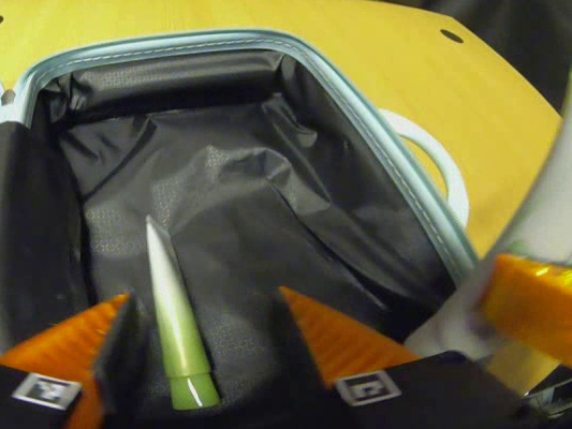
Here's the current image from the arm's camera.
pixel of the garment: no garment in this image
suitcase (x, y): [204, 44]
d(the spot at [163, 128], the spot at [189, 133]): 0.8 inches
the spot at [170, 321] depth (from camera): 6.6 inches
